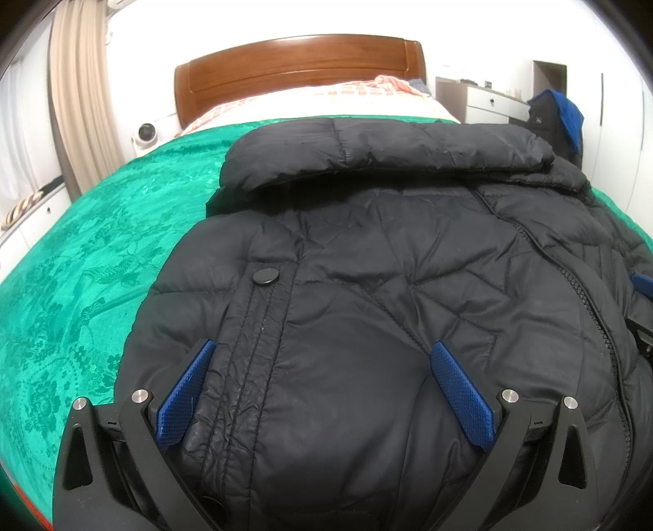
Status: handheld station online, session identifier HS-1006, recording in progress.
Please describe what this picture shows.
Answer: A black quilted puffer jacket lies on a bed with a green cover and a wooden headboard, with gripper jaws in the foreground and white furniture and a beige curtain in the background.
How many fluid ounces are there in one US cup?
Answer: Eight fluid ounces
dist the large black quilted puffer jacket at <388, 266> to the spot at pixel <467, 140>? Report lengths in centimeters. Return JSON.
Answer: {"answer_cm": 18.5}
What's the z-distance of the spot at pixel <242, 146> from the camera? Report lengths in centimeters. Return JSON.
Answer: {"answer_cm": 21.1}
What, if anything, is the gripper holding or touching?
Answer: The gripper jaws are open over a black garment and do not appear to be grasping anything.
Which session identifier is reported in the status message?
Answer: HS-1006
